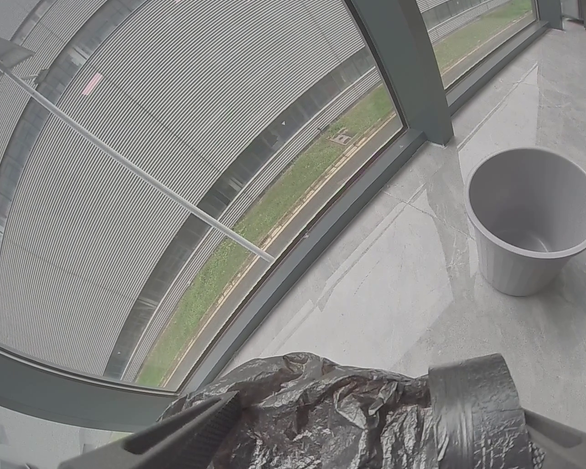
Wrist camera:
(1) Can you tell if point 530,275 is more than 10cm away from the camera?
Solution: Yes
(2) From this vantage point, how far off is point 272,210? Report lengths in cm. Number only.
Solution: 73.9
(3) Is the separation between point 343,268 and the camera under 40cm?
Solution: No
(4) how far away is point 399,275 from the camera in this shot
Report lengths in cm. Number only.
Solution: 56.3
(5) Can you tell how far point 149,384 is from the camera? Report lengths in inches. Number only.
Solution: 30.5
